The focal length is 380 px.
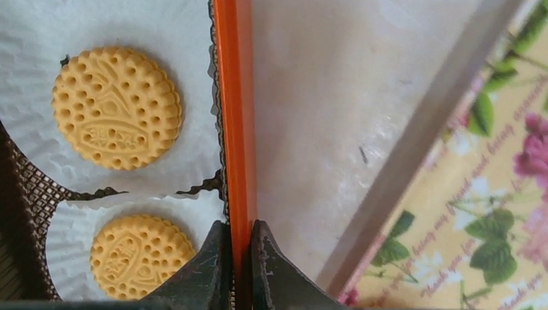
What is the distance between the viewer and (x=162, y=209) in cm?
15.7

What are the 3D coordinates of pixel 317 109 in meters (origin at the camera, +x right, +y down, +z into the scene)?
(0.017, -0.018, 0.152)

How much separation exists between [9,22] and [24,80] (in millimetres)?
21

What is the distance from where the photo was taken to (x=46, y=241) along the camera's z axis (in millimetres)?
160

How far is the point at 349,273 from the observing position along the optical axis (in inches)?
6.66

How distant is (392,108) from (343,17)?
1.55 inches

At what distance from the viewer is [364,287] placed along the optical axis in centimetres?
17.3

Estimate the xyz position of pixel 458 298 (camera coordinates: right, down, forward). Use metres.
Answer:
(0.085, 0.066, 0.173)

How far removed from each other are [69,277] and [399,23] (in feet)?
0.576

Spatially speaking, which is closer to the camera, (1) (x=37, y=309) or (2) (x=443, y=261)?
(1) (x=37, y=309)

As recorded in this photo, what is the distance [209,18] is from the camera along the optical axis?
0.134m

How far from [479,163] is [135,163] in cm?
13.8

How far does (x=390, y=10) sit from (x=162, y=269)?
136mm

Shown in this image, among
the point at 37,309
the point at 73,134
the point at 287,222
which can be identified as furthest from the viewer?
the point at 287,222

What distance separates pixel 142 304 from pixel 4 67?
0.491 feet

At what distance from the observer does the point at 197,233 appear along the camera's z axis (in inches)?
6.30

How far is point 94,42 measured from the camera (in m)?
0.140

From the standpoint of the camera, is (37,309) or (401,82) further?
(401,82)

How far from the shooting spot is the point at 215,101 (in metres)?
0.144

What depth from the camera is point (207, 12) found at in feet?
0.437

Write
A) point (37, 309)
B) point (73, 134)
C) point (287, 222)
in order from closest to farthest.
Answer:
point (37, 309), point (73, 134), point (287, 222)

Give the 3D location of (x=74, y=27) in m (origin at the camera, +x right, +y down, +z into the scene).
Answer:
(-0.074, -0.047, 0.138)
